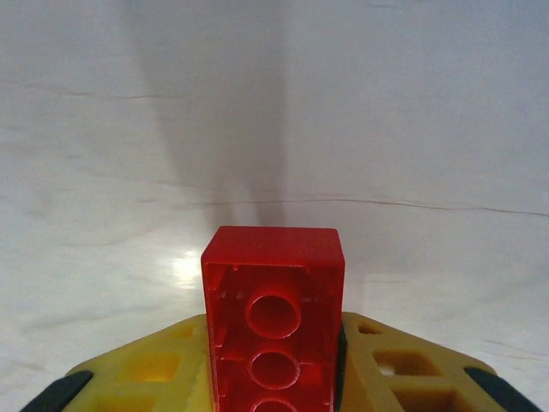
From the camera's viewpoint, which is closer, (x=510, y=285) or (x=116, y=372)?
(x=116, y=372)

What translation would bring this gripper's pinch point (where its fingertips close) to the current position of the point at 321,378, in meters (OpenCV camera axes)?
(0.011, 0.007, -0.010)

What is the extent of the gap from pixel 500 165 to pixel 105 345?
5.86 inches

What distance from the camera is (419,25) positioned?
0.286ft

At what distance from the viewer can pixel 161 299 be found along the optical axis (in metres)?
0.12

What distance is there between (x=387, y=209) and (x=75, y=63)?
3.98 inches

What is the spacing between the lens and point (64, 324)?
126 millimetres

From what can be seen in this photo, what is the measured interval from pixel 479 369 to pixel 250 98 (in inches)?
3.26

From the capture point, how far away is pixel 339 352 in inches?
2.99

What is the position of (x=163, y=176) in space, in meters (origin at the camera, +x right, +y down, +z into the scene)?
(-0.033, -0.010, 0.105)

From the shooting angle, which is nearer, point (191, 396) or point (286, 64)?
point (191, 396)

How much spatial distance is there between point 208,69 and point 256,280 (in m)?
0.06

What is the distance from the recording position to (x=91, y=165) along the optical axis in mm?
105

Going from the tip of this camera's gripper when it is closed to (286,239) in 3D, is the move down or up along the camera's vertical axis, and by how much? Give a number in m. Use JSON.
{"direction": "up", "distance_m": 0.027}

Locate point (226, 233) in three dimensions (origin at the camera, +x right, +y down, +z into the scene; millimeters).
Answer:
(-12, 7, 90)

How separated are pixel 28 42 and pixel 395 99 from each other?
0.341ft

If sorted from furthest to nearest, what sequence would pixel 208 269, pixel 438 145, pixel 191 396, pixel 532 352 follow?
pixel 532 352 → pixel 438 145 → pixel 208 269 → pixel 191 396

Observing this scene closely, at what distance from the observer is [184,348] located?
0.07 m

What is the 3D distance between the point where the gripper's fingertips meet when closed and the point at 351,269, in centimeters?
3.5

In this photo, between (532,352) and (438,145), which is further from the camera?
(532,352)

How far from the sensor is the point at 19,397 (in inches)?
5.50

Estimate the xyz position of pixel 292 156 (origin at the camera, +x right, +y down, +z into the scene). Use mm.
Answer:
(7, -15, 100)

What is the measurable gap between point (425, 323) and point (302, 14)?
10.6cm

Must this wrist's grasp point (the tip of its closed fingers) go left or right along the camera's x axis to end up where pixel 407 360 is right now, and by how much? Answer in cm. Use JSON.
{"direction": "right", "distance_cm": 2.7}

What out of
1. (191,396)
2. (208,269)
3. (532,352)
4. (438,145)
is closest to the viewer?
(191,396)

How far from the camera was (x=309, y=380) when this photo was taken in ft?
0.27

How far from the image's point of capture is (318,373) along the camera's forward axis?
8.3 cm
